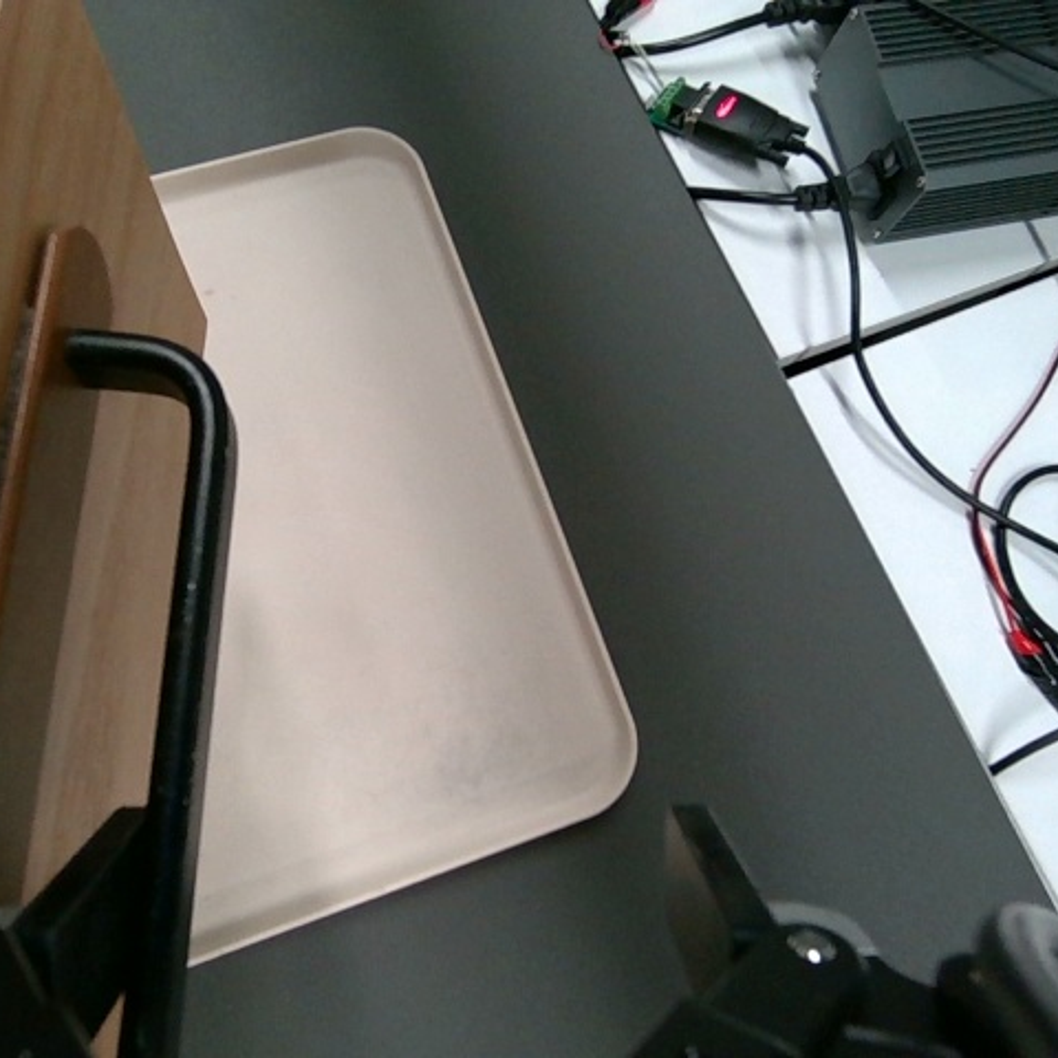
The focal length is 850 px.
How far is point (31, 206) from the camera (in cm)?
14.6
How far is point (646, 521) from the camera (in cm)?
44.2
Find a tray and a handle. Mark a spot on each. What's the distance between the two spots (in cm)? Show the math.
Tray: at (386, 662), depth ≈ 41.4 cm
Handle: at (201, 662), depth ≈ 13.8 cm
Gap across the image ≈ 4.3 cm
Depth gap = 41.4 − 13.8 = 27.6 cm
Distance = √(gap across the image² + depth gap²) = √(4.3² + 27.6²) = 27.9 cm
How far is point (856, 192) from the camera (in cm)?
49.4
